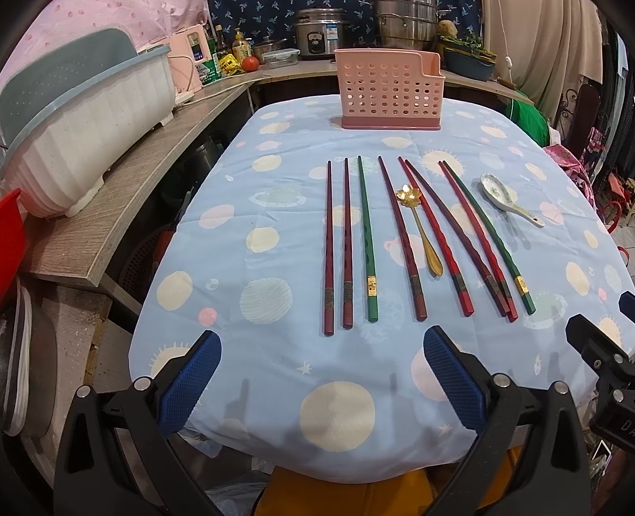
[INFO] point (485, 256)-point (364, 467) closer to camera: Point (364, 467)
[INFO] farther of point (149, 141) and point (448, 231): Point (149, 141)
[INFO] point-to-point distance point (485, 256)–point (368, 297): 13.1 centimetres
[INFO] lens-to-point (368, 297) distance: 19.7 centimetres
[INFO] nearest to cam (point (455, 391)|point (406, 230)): Point (455, 391)
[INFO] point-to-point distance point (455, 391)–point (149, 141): 55.1 centimetres
